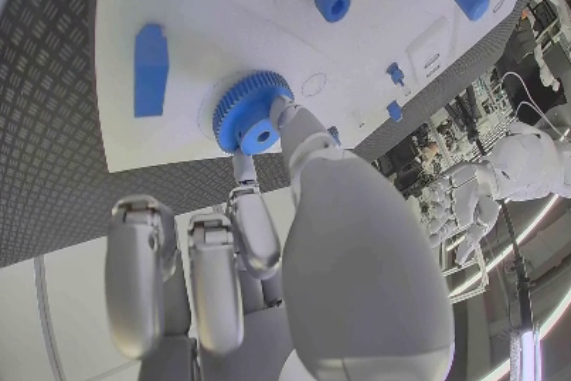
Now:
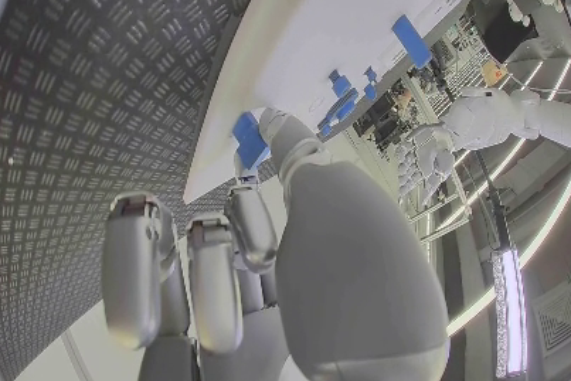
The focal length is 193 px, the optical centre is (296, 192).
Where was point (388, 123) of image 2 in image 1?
[411, 174]
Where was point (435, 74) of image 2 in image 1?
[466, 122]
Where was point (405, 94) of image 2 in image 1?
[431, 147]
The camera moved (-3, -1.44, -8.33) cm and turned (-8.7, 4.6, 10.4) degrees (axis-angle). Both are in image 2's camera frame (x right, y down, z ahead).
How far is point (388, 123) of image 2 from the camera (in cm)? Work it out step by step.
Match in image 1: (411, 174)
Lens distortion: too large to triangulate
Depth by eye ≈ 190.2 cm
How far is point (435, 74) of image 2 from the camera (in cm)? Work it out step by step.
Match in image 1: (466, 122)
Lens distortion: too large to triangulate
Depth by eye ≈ 67.3 cm
